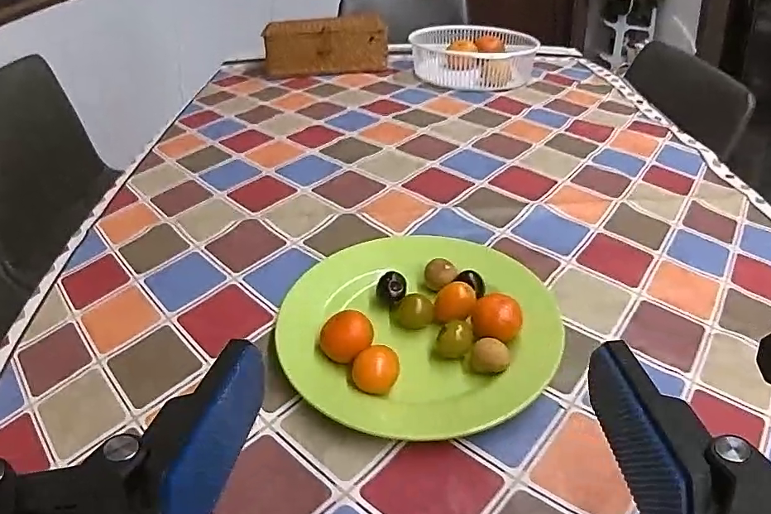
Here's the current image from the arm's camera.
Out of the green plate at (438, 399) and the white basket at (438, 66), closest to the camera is the green plate.
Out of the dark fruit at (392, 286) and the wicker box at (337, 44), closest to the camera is the dark fruit.
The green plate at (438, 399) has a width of 21.7 centimeters.
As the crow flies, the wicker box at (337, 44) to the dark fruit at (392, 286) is 70.8 centimeters.
